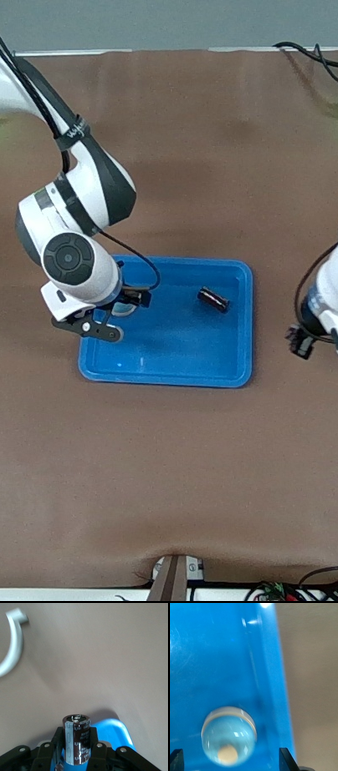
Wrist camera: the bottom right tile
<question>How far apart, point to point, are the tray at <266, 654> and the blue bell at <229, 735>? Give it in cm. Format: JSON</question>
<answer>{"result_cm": 8.6}</answer>
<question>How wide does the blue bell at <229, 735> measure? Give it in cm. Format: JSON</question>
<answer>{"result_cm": 6.1}</answer>
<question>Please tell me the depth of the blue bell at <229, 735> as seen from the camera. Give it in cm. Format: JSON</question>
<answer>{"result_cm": 16.2}</answer>
